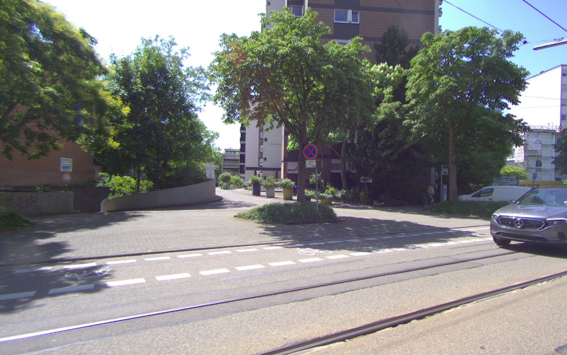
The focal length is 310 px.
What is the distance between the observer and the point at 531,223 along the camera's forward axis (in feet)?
24.9

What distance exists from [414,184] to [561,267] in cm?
2101

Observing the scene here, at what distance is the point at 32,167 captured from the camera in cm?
2776

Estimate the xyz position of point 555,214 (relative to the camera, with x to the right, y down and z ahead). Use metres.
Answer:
(6.79, 0.89, 7.68)

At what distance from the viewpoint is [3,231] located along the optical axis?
342 inches

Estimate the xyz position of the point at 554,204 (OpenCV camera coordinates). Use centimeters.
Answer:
(712, 70, 811)

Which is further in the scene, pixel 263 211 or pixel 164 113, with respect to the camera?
pixel 164 113

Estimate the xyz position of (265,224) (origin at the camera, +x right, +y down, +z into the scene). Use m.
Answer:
(-0.64, 1.60, 11.09)

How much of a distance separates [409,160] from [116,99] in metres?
18.7

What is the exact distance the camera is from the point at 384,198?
76.2 ft

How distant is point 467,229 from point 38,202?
669 inches

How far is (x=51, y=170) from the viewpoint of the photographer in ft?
99.0

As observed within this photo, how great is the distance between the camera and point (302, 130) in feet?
45.9

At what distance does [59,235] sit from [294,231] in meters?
6.52

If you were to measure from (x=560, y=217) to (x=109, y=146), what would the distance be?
2296 centimetres

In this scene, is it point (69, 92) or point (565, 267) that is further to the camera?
point (69, 92)

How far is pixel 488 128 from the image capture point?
18837 mm

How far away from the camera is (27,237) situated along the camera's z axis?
26.6ft

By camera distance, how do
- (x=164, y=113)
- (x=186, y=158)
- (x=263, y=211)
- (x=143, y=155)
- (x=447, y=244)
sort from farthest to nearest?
(x=186, y=158) > (x=164, y=113) > (x=143, y=155) > (x=263, y=211) > (x=447, y=244)

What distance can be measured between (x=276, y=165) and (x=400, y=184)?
22.2 m

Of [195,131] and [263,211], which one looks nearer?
[263,211]

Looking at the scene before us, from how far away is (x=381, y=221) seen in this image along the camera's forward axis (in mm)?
12980

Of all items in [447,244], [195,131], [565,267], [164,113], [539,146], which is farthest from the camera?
[539,146]
